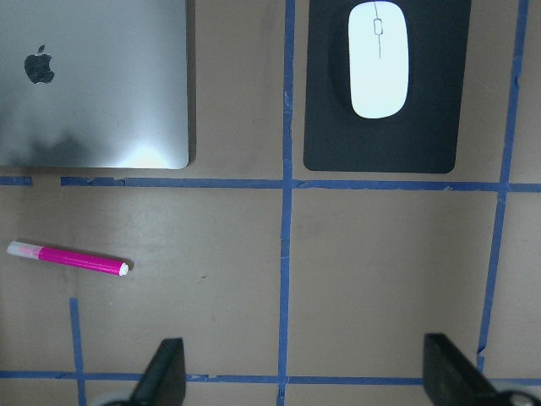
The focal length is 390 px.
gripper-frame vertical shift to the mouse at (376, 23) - Up: 8 in.
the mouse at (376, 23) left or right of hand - Right.
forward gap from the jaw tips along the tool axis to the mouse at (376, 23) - 10 in.
